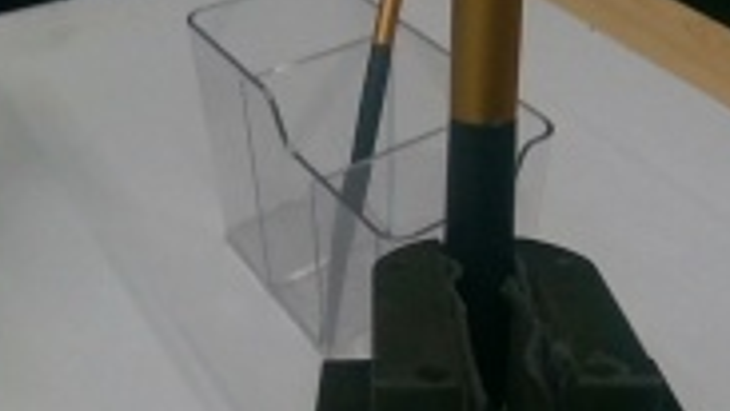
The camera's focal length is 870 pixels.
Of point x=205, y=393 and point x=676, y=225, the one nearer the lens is point x=205, y=393.
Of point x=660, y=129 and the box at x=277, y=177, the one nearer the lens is the box at x=277, y=177.
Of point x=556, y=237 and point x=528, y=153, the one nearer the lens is point x=528, y=153.
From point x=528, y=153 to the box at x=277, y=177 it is 8.5 centimeters.
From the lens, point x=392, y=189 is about 29.1 centimeters away.
